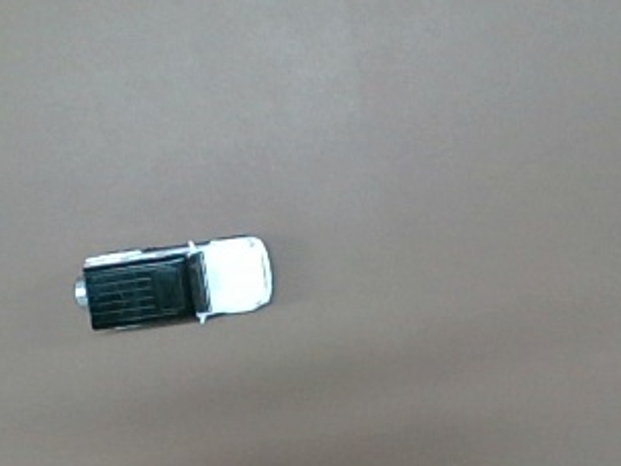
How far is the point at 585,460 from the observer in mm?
580

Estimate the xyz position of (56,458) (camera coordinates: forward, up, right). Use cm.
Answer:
(57.0, -16.7, -18.9)

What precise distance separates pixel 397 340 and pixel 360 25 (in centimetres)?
22.1

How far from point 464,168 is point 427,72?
0.233 ft

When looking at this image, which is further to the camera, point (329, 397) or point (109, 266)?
point (329, 397)

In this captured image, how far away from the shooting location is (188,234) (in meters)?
0.565

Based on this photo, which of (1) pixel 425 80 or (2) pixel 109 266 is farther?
(1) pixel 425 80

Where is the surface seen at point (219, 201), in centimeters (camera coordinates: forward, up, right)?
(56.4, 2.2, -6.4)

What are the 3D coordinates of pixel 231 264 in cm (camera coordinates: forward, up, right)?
(53.9, -2.2, -5.4)

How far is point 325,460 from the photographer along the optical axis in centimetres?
57.5

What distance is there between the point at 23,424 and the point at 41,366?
0.151 ft

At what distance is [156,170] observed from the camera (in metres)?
0.562

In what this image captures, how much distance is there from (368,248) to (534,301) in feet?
0.414

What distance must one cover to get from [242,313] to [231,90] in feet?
0.513

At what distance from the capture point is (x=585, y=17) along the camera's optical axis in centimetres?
56.3

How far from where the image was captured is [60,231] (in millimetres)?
562

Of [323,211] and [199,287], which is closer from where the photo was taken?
[199,287]

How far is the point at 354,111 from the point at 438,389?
0.208 metres

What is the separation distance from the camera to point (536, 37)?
56.3 cm

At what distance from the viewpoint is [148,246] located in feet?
1.854

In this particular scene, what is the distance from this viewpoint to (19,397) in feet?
1.861
